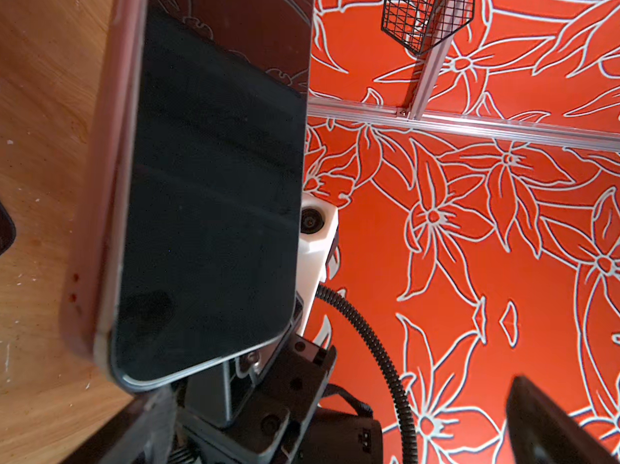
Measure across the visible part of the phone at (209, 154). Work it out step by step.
Actual span ≈ 6.5 cm
Endpoints: (88, 147), (302, 160)
Apparent span = sqrt((302 - 88)^2 + (160 - 147)^2) = 214 px
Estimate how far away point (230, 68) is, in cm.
9.9
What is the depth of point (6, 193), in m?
0.245
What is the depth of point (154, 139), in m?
0.080
